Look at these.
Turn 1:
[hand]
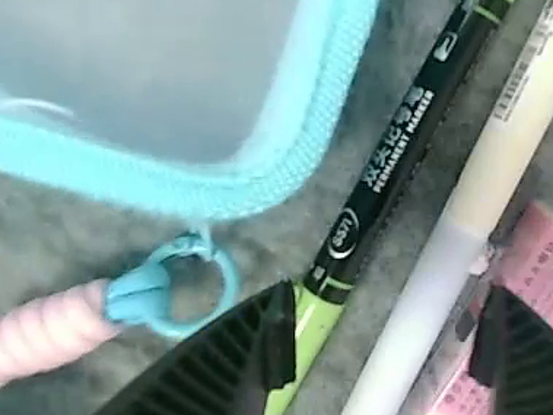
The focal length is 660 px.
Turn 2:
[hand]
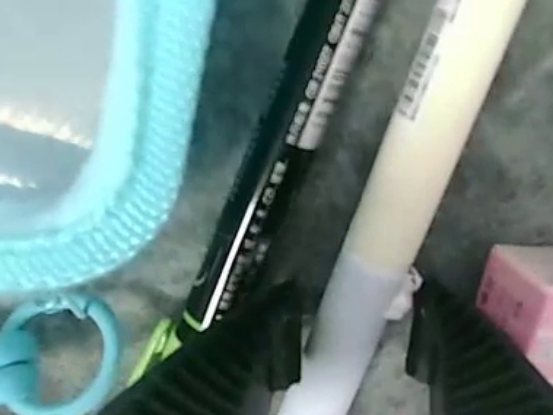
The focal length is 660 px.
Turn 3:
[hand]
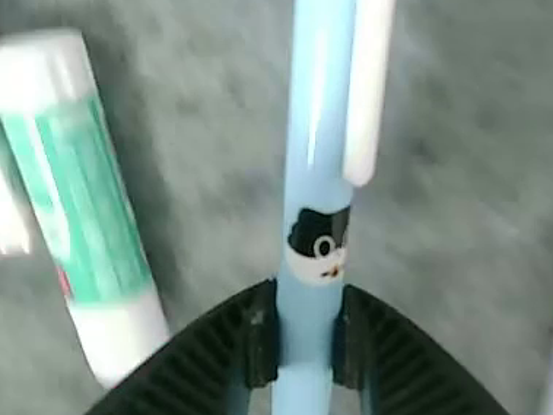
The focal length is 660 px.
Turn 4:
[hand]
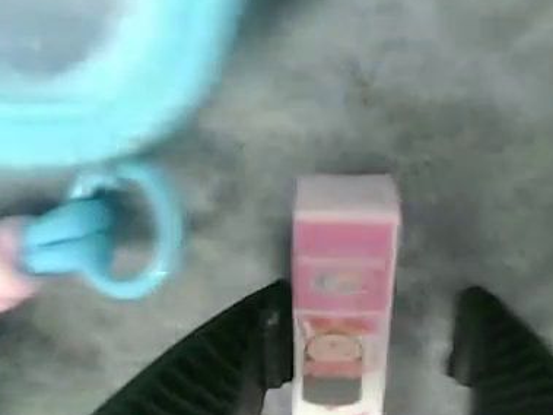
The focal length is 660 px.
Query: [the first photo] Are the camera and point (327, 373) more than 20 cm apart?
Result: No.
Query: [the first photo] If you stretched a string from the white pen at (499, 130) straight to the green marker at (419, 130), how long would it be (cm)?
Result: Roughly 1.8 cm.
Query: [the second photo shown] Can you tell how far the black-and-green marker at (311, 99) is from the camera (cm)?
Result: Roughly 10.5 cm.
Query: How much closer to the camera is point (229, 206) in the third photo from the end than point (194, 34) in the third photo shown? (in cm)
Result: 3.2 cm.
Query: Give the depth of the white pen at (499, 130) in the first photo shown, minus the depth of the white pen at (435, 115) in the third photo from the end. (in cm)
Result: 4.0 cm.
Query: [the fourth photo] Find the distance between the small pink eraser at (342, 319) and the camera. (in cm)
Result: Roughly 11.1 cm.
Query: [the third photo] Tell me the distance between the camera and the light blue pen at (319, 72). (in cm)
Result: Roughly 10.6 cm.
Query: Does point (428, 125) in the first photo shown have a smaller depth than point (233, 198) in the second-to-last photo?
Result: Yes.
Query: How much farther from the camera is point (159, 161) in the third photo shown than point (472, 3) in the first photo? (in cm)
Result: 2.4 cm.
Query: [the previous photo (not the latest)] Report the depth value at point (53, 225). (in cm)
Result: Roughly 15.2 cm.
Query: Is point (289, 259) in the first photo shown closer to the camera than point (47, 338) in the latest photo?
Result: No.
